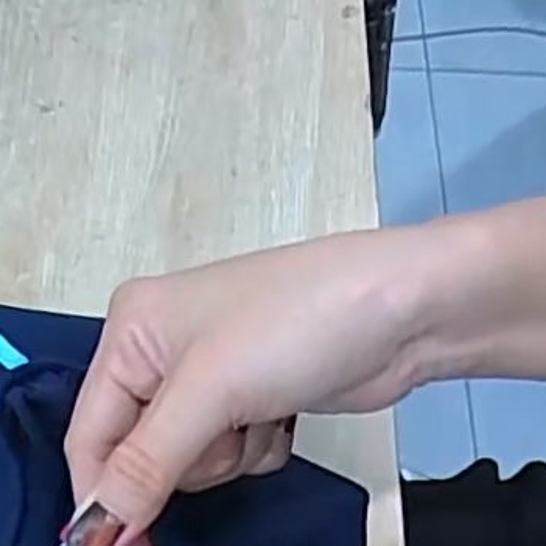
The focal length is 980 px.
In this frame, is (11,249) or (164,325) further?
(11,249)

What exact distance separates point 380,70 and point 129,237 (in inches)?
16.54

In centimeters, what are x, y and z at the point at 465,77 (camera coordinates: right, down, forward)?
(30.4, -31.1, 169.7)

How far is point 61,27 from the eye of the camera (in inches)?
20.62

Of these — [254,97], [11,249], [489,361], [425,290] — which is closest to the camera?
[425,290]

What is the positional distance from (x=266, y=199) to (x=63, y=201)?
9.7cm

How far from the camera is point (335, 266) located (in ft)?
0.910

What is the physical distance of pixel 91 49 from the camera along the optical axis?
51.9 cm

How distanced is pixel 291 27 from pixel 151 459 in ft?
1.112

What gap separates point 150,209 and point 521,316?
0.215 meters

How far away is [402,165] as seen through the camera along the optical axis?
1.573 metres

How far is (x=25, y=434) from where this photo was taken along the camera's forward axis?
12.15 inches

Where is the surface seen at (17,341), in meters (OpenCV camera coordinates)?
(-0.105, 0.028, 0.397)

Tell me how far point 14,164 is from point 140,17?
117mm

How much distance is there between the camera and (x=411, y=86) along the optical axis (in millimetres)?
1656

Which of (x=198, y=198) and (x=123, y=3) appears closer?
(x=198, y=198)

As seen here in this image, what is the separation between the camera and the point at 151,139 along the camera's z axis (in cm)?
48.7

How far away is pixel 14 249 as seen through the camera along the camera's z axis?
44.0cm

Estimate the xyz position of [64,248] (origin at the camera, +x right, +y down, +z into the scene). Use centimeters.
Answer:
(-9.5, -1.2, 44.3)

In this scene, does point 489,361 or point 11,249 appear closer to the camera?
point 489,361

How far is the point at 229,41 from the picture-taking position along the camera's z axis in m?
0.535

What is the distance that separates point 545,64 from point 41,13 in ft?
4.417

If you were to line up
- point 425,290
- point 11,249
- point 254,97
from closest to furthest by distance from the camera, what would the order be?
point 425,290
point 11,249
point 254,97
